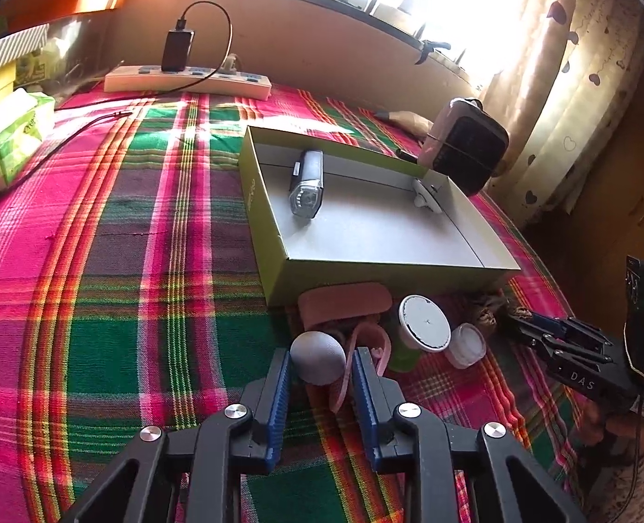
<question>Which has the lower depth value, point (318, 404) or point (263, 252)?
Options: point (263, 252) | point (318, 404)</question>
<answer>point (318, 404)</answer>
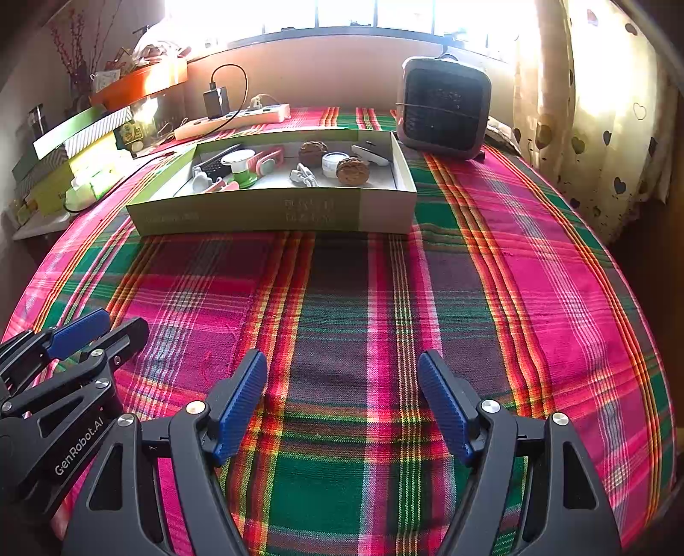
<question>Which has the lower depth value, point (144, 211) or point (521, 309)?
Options: point (521, 309) | point (144, 211)</question>
<answer>point (521, 309)</answer>
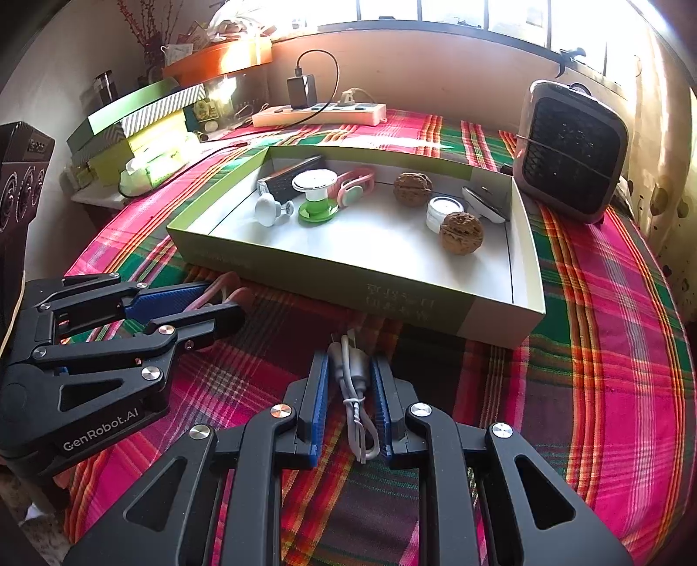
<question>Which has the lower depth value, point (270, 394) or point (251, 285)?
Options: point (270, 394) | point (251, 285)</question>
<answer>point (270, 394)</answer>
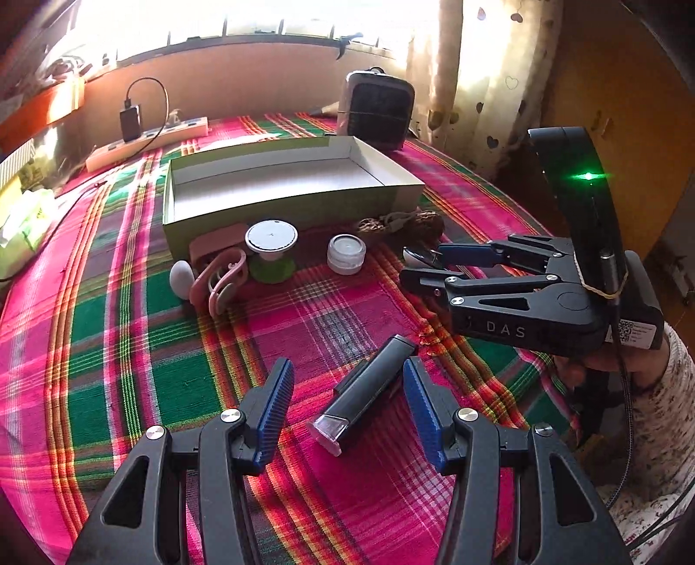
<question>Which has the lower depth value, point (325, 335) or point (448, 228)?
Options: point (448, 228) | point (325, 335)</question>
<answer>point (325, 335)</answer>
